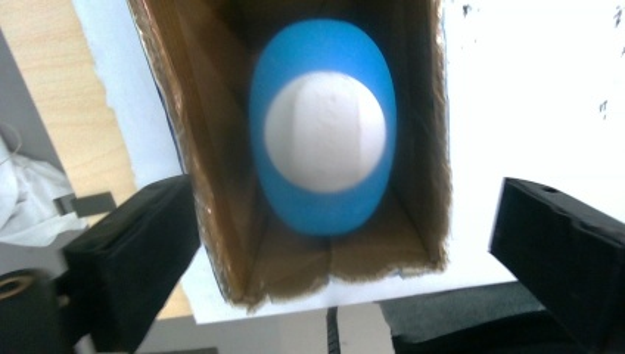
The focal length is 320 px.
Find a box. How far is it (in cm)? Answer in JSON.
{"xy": [205, 37], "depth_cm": 15.7}
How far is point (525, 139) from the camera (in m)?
0.275
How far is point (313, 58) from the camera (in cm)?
10.6
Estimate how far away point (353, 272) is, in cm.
13.3
